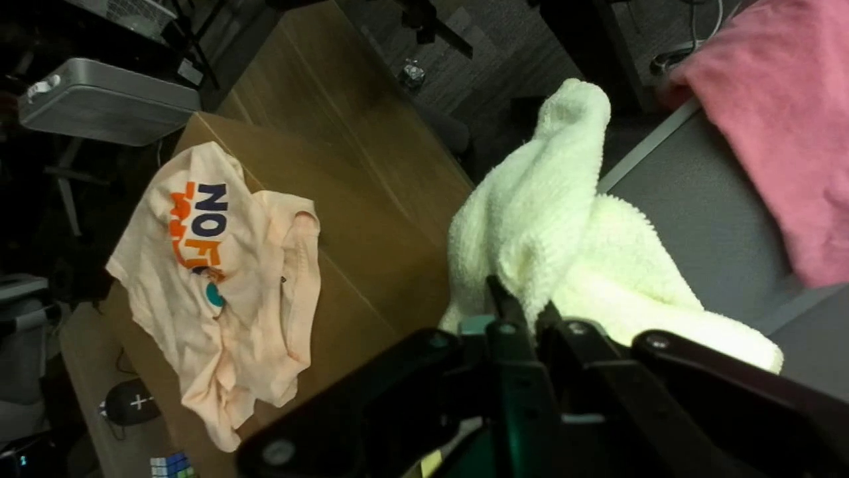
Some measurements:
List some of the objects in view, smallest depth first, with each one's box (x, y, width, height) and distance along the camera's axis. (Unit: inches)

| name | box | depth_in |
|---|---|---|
| pink towel | [665, 0, 184, 287] | 9.1 |
| cardboard box | [102, 114, 346, 364] | 21.3 |

